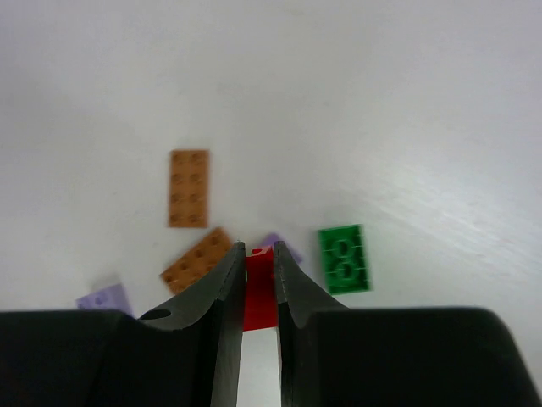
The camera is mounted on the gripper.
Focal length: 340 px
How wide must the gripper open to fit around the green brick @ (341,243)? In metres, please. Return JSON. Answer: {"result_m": 0.030}
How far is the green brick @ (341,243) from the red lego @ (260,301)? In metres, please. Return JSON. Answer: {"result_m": 0.109}
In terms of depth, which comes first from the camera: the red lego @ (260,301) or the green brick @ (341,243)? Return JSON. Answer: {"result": "red lego"}
